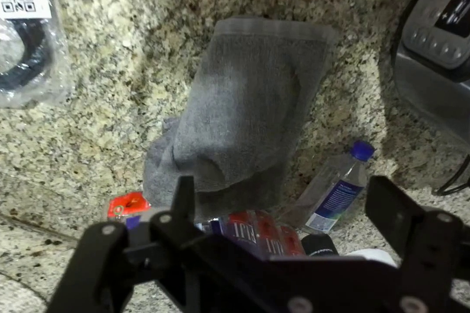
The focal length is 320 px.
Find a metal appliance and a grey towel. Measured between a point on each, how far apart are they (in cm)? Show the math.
Metal appliance: at (438, 95), depth ≈ 34.2 cm
Grey towel: at (243, 104), depth ≈ 39.7 cm
Offset across the image ≈ 20.6 cm
Depth offset = 39.7 - 34.2 = 5.5 cm
Distance = sqrt(offset across the image^2 + depth offset^2) = sqrt(20.6^2 + 5.5^2) = 21.3 cm
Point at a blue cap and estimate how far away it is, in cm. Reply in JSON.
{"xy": [363, 151], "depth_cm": 48.1}
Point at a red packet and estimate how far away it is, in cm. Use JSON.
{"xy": [127, 204], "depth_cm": 49.3}
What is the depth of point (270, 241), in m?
0.52
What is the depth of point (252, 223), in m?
0.52
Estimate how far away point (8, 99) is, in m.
0.42
